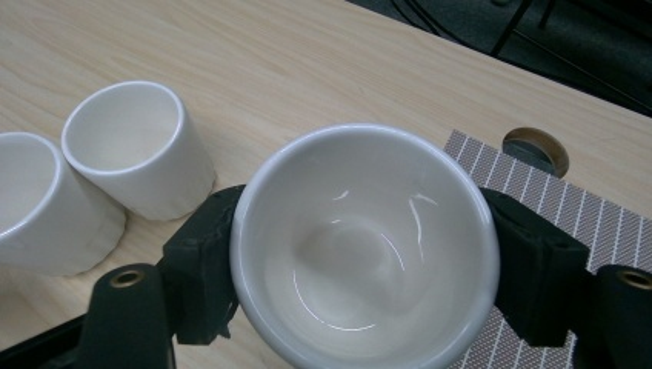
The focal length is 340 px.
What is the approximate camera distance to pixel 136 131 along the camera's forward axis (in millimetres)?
206

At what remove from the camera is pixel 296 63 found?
29.2 cm

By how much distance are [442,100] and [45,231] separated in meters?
0.274

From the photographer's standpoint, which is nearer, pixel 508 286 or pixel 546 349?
pixel 508 286

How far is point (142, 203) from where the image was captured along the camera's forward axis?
0.191 m

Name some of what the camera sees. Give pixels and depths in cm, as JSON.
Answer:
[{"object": "empty white bowl", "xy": [366, 246], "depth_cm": 10.5}]

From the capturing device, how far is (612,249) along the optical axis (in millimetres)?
219

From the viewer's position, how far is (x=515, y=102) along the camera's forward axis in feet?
0.910

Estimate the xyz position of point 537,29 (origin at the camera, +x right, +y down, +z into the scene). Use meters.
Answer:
(0.775, -0.564, 1.213)

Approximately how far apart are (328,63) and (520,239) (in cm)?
25.3

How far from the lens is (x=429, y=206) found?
92 millimetres

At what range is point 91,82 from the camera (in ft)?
0.913

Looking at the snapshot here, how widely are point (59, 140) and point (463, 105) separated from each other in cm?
31.8

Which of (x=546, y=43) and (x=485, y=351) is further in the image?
(x=546, y=43)

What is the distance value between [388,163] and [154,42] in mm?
299

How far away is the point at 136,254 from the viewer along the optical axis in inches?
8.29

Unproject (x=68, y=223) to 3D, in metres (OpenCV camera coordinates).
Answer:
(-0.130, 0.020, 0.167)

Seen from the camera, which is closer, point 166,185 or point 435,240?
point 435,240
